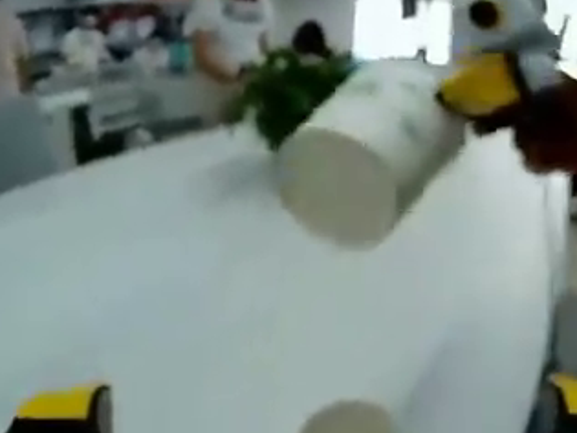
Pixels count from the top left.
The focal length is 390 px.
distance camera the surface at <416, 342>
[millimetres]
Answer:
The surface at <416, 342> sits about 431 mm away.
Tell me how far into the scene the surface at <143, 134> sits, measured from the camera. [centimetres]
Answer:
205.1 cm.
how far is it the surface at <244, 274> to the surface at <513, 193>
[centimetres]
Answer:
Straight line: 72.5 cm.
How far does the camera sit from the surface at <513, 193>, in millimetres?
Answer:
The surface at <513, 193> sits about 879 mm away.
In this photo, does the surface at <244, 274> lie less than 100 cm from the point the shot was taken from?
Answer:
Yes
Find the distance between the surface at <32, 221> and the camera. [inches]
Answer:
I'd estimate 28.2 in.
